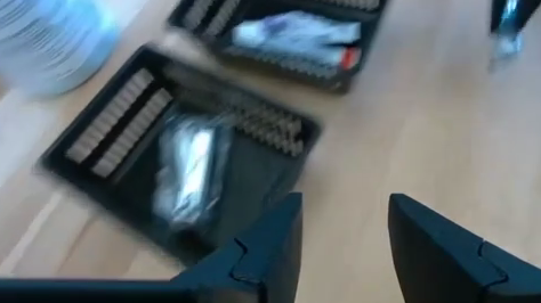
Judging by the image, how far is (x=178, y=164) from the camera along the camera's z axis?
27.5cm

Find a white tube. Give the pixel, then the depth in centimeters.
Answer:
(297, 33), 30.1 centimeters

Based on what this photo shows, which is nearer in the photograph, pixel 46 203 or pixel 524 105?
pixel 524 105

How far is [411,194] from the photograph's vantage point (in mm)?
244

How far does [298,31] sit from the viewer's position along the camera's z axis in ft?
0.987

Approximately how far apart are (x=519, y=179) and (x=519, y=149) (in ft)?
0.073

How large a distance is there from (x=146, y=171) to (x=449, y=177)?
222mm

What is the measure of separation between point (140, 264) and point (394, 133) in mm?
202

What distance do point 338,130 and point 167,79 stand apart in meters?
0.137

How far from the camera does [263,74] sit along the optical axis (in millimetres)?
312

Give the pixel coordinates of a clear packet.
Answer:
(188, 169)

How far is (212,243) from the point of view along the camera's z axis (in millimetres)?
258

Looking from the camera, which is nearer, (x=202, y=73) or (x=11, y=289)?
(x=11, y=289)

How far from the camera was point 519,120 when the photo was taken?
24.7 cm

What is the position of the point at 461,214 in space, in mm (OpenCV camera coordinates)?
(126, 42, 231)

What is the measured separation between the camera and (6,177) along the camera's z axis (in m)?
0.325

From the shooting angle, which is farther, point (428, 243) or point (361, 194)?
point (361, 194)

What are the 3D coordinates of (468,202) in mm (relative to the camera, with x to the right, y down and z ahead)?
(131, 34, 233)

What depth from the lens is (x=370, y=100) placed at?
28.0 cm
